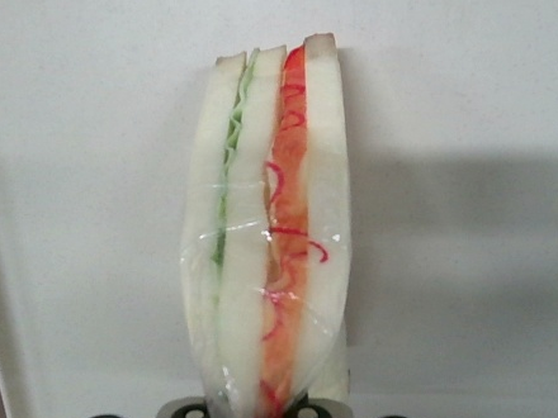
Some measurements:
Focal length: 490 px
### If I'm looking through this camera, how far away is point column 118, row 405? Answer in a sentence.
It's 0.261 m away.

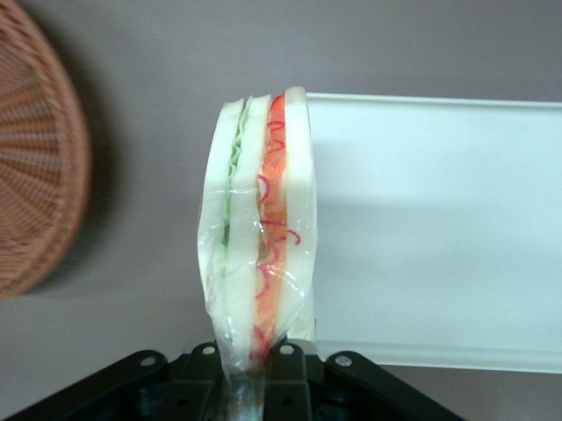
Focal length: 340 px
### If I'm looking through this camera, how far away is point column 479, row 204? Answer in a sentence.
It's 0.316 m away.

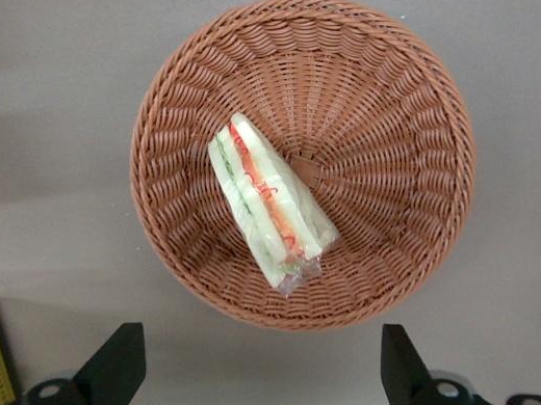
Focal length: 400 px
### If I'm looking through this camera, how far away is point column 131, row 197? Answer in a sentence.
It's 0.414 m away.

